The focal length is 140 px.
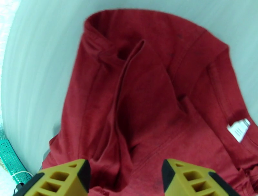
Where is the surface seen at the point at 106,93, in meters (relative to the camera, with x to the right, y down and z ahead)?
(-0.022, -0.006, 0.134)

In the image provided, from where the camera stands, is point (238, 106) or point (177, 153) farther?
point (177, 153)

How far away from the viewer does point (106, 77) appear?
0.13m

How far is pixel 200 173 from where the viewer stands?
6.2 cm

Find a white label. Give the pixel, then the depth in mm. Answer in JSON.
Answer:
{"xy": [238, 129], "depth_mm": 93}

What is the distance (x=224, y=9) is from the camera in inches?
2.94

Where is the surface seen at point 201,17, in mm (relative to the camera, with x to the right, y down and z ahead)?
(64, -72, 88)

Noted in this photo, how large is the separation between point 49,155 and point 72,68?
0.643ft

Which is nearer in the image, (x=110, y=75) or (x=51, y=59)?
(x=110, y=75)

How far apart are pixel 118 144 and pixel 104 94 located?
0.05 metres

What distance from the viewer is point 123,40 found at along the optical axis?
0.12 meters

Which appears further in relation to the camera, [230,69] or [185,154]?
[185,154]

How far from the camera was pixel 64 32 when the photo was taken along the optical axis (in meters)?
0.14

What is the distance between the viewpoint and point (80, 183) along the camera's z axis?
0.07 meters

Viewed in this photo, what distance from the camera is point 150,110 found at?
0.12 m

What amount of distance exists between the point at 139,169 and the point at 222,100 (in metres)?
0.12

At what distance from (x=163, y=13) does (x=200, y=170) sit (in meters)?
0.12

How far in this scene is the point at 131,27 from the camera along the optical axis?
0.355 feet
